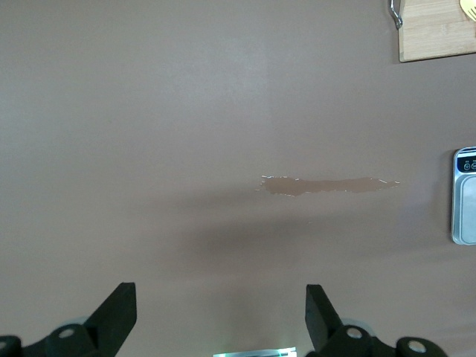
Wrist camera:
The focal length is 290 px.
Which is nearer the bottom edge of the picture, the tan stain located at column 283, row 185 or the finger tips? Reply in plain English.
The finger tips are closer to the bottom edge than the tan stain located at column 283, row 185.
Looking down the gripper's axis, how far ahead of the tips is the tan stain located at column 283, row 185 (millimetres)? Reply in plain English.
The forward offset of the tan stain from the gripper's fingertips along the gripper's pointing direction is 429 mm.
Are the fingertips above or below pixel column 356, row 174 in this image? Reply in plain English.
The fingertips appear below pixel column 356, row 174 in the image.
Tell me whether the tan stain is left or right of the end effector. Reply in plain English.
To bring the tool in line with the tan stain, nudge it right.
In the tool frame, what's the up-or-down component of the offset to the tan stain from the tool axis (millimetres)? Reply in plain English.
The vertical component of the tan stain's offset from the gripper axis, in the wrist image, is 17 mm up.
